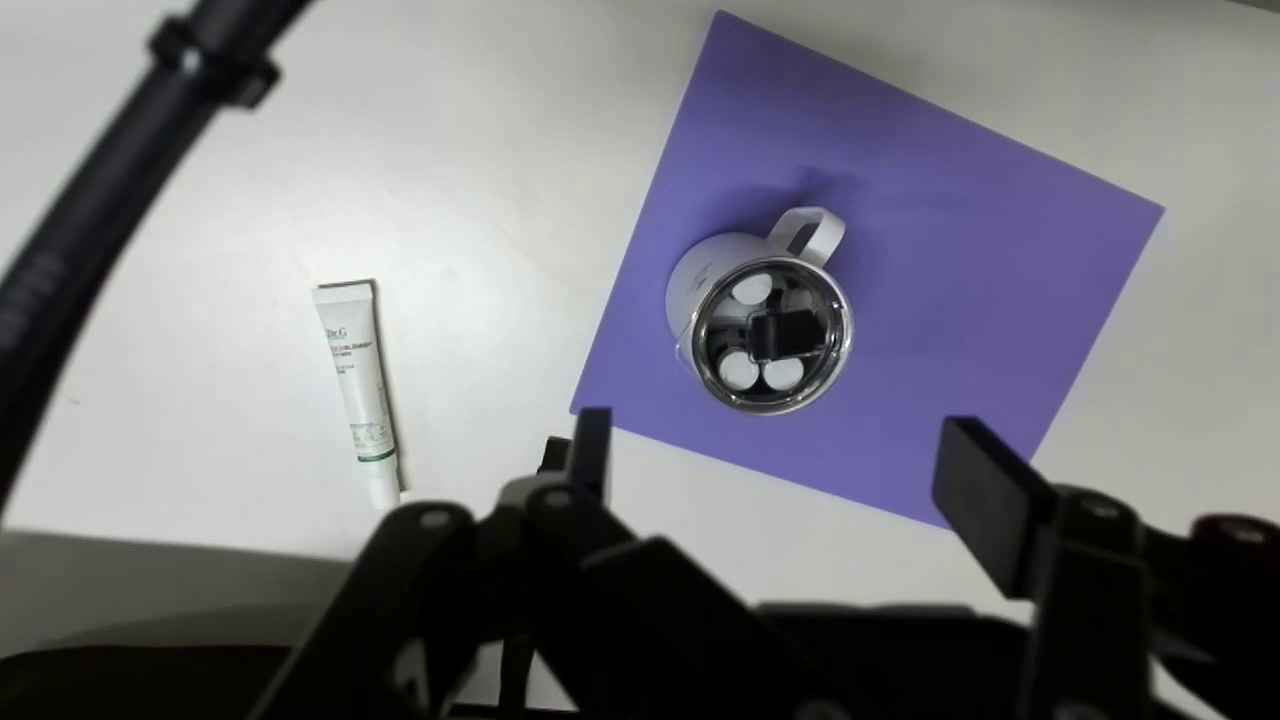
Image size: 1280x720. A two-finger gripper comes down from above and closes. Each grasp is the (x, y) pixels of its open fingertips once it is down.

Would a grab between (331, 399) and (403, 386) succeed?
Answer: Yes

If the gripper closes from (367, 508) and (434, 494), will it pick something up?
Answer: No

